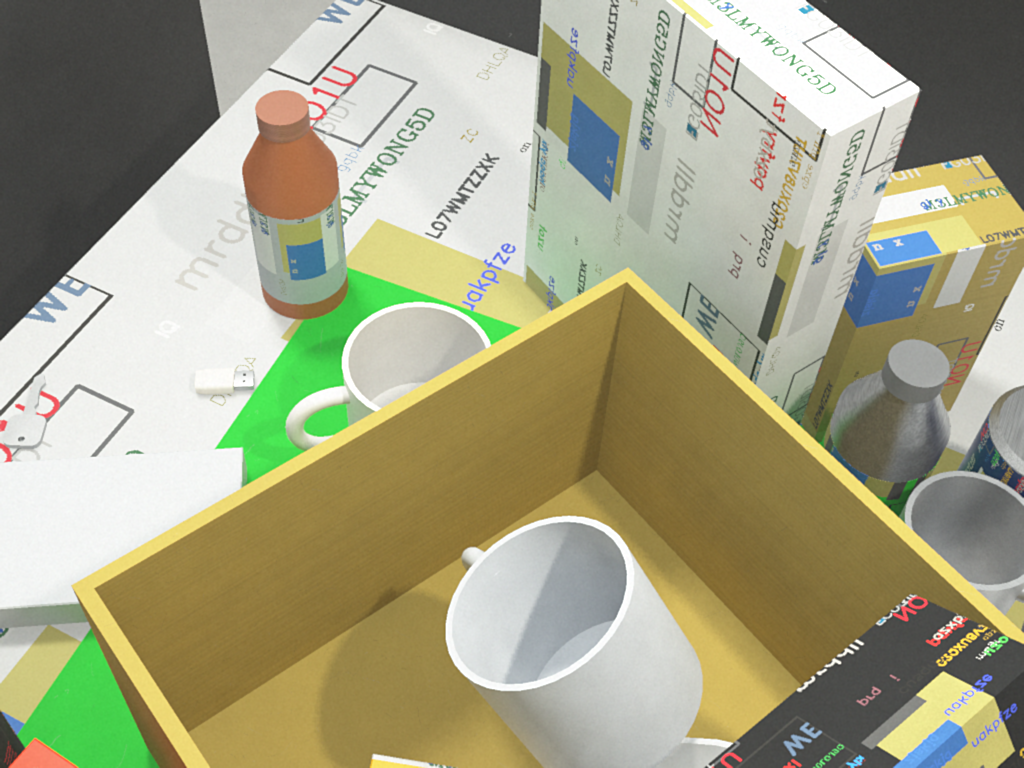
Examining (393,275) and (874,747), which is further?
(393,275)

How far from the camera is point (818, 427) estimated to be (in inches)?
31.05

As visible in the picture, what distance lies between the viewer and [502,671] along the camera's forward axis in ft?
2.035

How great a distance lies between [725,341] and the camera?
2.293 ft

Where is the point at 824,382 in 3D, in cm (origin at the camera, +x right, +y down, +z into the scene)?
(18.2, -0.1, 76.8)

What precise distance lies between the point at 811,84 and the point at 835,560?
21.8cm

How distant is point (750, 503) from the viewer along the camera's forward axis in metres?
0.655

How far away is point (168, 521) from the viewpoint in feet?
2.386

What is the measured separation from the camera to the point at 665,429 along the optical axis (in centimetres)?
69.0

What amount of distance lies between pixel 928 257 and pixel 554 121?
218 millimetres

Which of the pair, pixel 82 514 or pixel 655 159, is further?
pixel 82 514

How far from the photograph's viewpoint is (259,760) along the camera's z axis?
66.7cm

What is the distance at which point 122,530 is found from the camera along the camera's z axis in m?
0.723

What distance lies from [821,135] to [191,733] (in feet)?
1.397

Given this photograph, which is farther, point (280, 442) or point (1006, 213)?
point (280, 442)

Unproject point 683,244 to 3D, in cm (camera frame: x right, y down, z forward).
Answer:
(9.0, -7.3, 69.1)

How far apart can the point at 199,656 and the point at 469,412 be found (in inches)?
6.83
